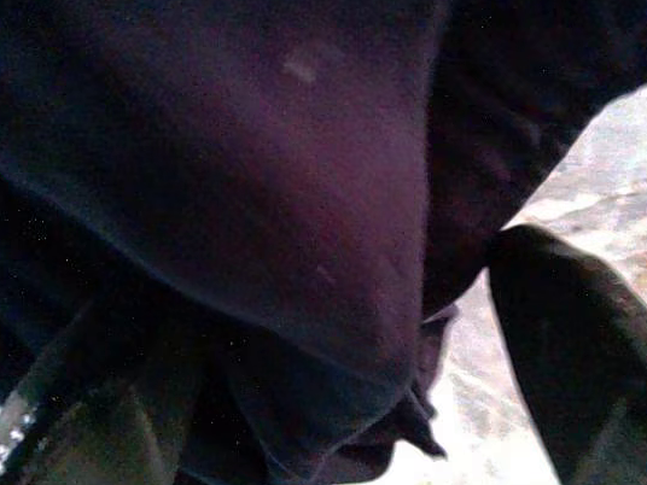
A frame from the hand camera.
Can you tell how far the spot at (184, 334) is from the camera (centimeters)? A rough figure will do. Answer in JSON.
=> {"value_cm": 8}
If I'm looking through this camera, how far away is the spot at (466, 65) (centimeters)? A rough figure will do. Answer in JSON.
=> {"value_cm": 8}
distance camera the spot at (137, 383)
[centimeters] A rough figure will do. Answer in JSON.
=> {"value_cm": 6}
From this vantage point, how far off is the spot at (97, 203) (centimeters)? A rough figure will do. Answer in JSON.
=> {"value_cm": 6}
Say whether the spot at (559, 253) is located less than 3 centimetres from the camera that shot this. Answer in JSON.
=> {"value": false}
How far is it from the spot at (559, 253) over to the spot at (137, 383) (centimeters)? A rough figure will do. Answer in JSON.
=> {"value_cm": 6}
